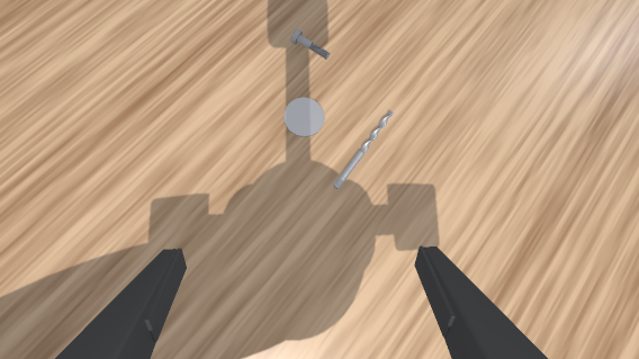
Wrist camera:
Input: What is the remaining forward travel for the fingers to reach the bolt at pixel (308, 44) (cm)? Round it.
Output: 10 centimetres
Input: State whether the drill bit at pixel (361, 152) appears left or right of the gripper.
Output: Right
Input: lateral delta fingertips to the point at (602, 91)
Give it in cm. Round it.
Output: Right by 22 centimetres
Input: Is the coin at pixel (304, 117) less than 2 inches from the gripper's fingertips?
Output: No
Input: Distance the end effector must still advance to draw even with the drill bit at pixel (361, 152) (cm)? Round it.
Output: 6 centimetres
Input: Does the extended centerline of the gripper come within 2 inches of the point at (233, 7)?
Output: No
